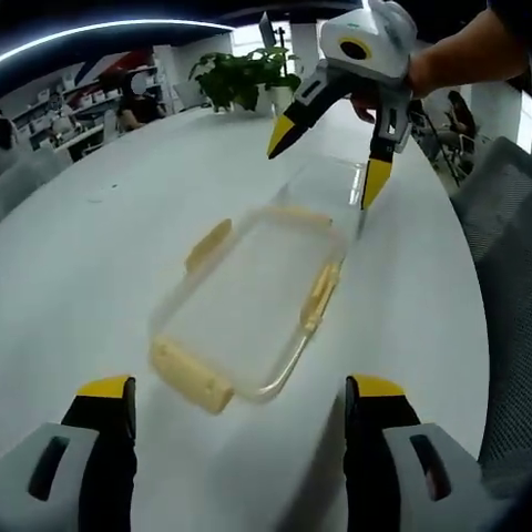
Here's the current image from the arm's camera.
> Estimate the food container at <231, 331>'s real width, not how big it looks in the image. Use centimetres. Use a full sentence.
The breadth of the food container at <231, 331> is about 10.8 centimetres.
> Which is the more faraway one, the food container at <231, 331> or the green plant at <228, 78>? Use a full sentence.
Between the food container at <231, 331> and the green plant at <228, 78>, the greater distance from the camera belongs to the green plant.
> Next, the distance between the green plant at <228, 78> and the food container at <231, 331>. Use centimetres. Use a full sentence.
The green plant at <228, 78> and the food container at <231, 331> sit about 75.3 centimetres from each other.
